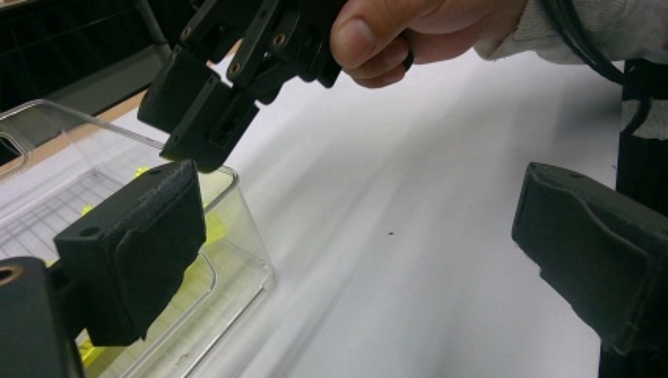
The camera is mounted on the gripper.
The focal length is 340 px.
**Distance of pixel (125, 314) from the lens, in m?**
0.064 m

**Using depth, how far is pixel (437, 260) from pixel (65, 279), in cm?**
17.4 cm

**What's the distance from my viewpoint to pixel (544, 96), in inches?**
12.3 in

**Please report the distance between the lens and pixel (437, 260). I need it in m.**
0.196 m

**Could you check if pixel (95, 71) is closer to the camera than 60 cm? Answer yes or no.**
no

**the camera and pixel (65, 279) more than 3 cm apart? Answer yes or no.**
yes

